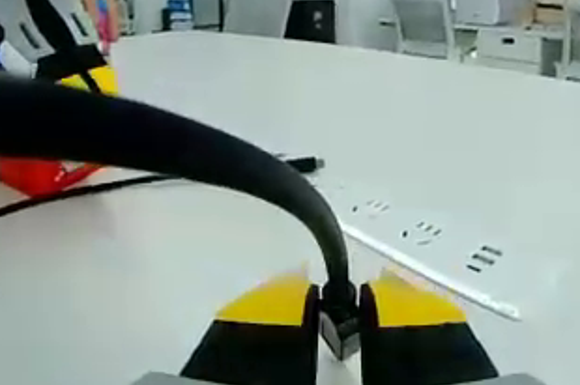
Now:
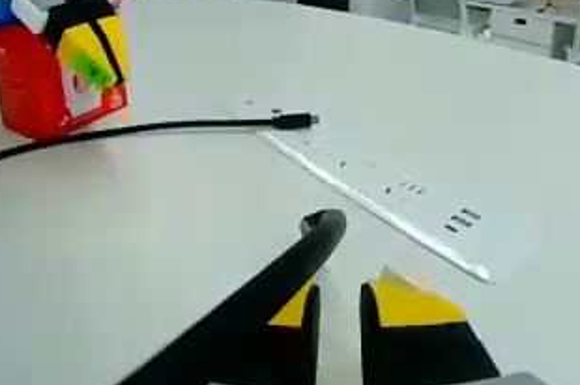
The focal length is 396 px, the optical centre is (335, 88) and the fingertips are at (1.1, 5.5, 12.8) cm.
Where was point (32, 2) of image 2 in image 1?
[20, 53]
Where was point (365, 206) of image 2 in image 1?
[381, 251]
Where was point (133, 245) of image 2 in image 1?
[134, 294]
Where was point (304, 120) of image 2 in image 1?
[309, 164]
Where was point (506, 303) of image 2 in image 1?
[535, 340]
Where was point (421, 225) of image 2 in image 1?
[443, 267]
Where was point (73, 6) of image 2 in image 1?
[63, 56]
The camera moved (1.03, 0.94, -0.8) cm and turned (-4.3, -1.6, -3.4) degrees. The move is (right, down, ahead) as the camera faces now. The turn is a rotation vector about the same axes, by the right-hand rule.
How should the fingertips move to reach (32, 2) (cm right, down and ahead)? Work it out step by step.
Match in image 1: (20, 53)
Lens distortion: too large to triangulate
Estimated depth ≈ 20.0 cm
Right of the camera ≈ -20.0 cm
Down from the camera ≈ -5.7 cm
From the fingertips = (right, down, depth) - fingertips = (-20.0, -5.7, 20.0) - (1.1, 5.5, 12.8) = (-21.1, -11.2, 7.2) cm
Between the fingers? no
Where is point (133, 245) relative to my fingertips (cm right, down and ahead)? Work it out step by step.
Match in image 1: (134, 294)
Lens distortion: too large to triangulate
Estimated depth ≈ 16.8 cm
Right of the camera ≈ -10.1 cm
Down from the camera ≈ 7.9 cm
From the fingertips = (right, down, depth) - fingertips = (-10.1, 7.9, 16.8) - (1.1, 5.5, 12.8) = (-11.2, 2.4, 4.0) cm
Between the fingers? no
